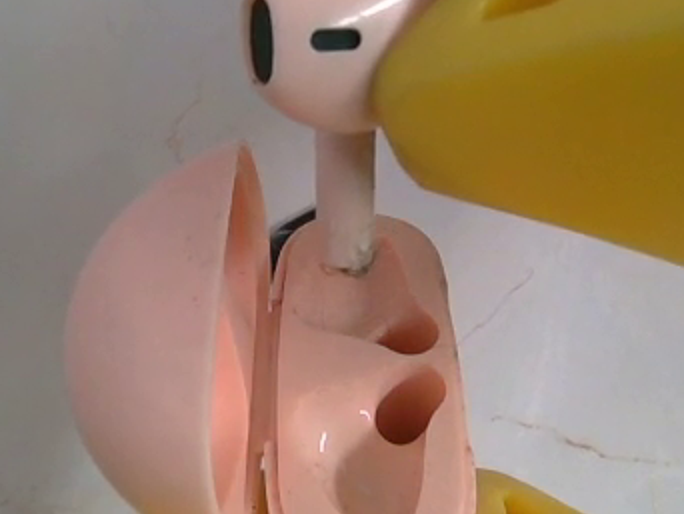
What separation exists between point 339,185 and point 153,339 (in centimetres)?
2.5

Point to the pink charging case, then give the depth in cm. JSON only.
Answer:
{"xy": [361, 435], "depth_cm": 8.1}

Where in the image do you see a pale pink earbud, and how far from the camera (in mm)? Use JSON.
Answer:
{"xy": [329, 23], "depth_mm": 59}

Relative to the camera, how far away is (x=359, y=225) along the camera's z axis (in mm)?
88

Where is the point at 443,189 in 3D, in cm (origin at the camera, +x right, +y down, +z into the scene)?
(0.9, -0.6, 6.8)

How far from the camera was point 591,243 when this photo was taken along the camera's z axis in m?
0.276

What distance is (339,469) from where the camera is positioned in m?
0.078

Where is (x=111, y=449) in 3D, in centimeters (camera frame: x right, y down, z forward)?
(-1.9, 1.6, 6.7)

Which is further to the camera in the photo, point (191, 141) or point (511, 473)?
point (191, 141)

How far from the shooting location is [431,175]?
6.6 cm

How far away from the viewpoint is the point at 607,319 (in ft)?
0.847

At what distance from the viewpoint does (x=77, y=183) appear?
0.687 feet

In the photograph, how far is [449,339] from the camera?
88mm

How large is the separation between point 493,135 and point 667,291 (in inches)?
9.61

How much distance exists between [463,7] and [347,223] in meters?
0.035

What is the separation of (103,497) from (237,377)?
0.356ft

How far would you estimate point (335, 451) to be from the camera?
0.079 meters

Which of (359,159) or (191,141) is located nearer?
(359,159)

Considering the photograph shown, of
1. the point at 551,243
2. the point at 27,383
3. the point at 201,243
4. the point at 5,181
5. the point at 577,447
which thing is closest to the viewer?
the point at 201,243
